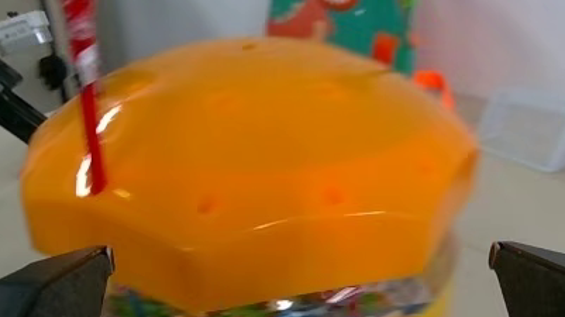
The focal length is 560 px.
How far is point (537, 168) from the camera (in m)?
0.588
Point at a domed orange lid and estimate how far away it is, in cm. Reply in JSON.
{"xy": [279, 168], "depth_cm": 12.8}
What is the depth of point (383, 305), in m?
0.152
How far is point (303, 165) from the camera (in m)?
0.129
